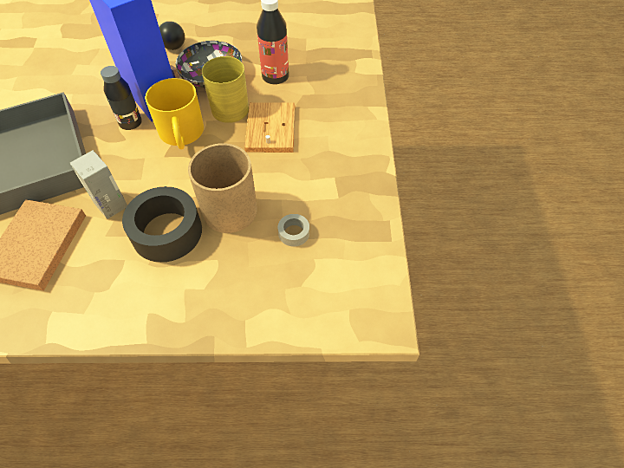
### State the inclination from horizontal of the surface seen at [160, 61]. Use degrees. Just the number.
90

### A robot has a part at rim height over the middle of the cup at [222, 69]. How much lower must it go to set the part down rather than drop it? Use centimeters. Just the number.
8.9

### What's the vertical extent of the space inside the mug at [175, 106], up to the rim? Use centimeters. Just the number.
7.7

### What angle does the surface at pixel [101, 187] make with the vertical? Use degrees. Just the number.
0

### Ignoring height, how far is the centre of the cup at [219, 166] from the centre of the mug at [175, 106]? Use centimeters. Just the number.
22.0

